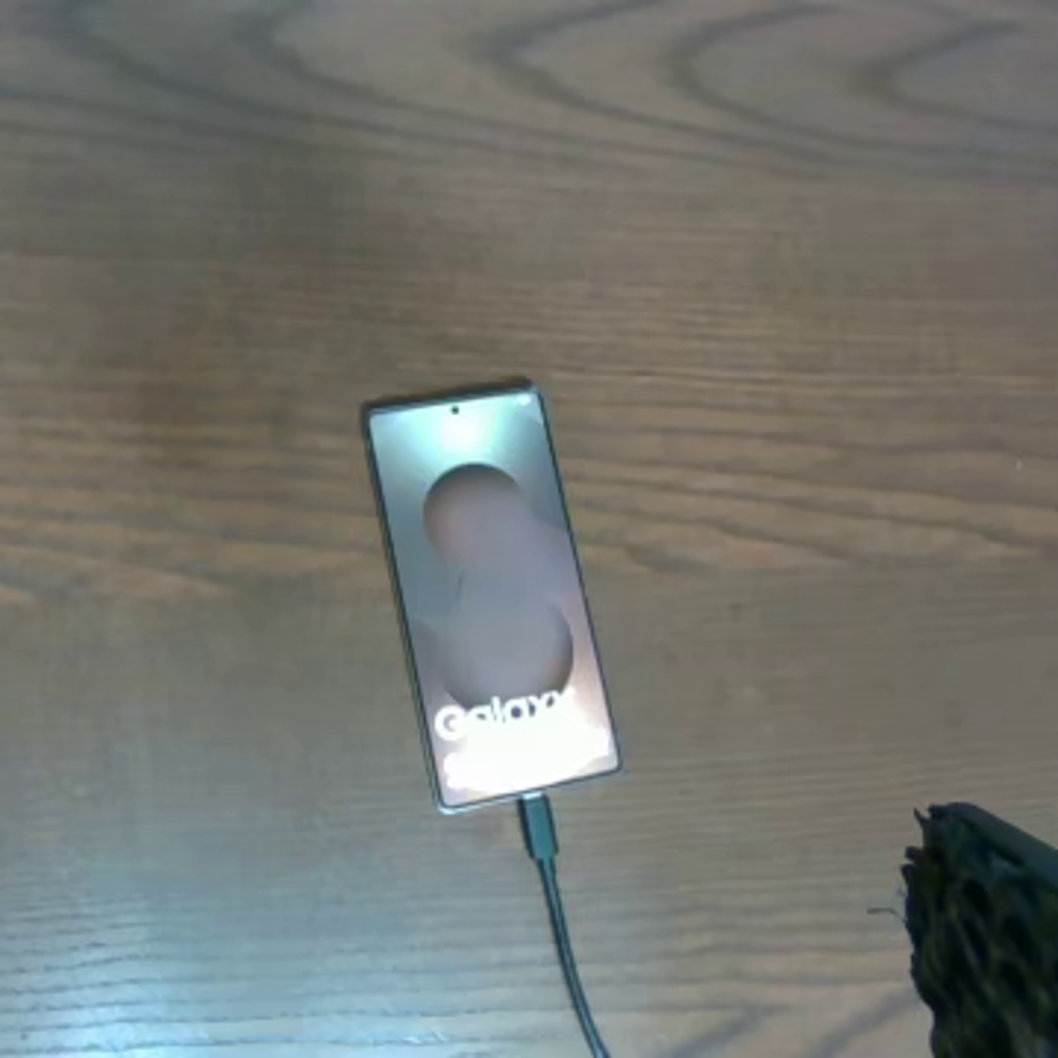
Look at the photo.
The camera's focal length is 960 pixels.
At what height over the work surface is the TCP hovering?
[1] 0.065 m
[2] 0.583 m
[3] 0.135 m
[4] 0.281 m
[4] 0.281 m
